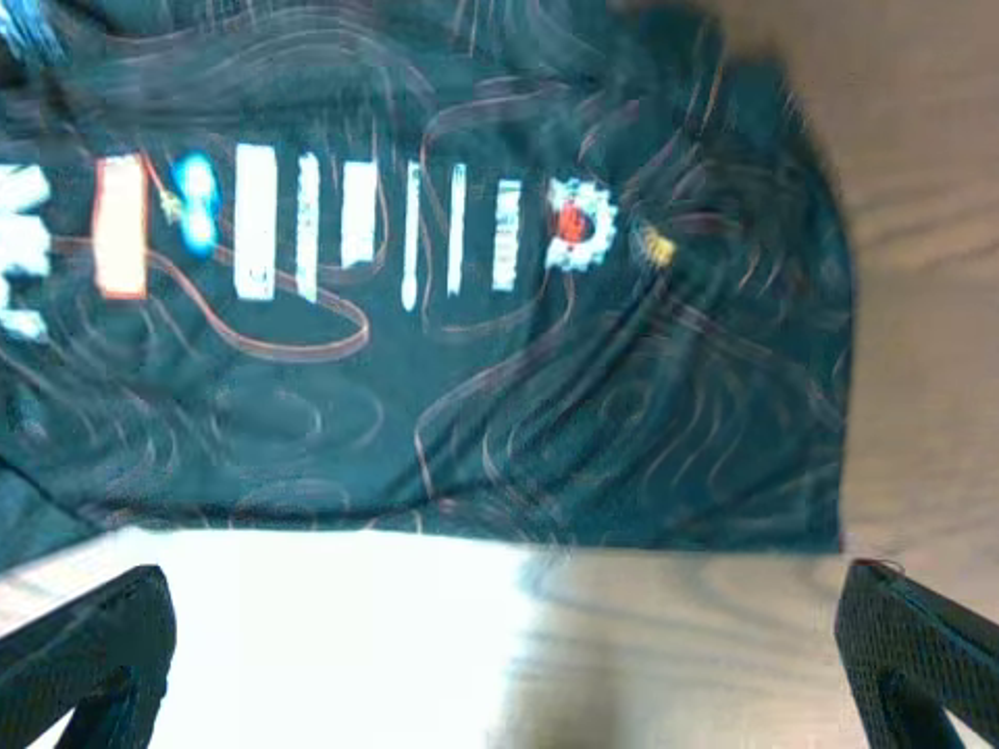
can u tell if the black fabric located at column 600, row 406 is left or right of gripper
right

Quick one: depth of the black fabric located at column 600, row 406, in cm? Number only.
40.0

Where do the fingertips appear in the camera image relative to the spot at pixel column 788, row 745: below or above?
above

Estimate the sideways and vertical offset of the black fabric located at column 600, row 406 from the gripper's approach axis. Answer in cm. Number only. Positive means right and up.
(5.8, -11.4)

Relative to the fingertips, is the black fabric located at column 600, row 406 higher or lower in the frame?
higher

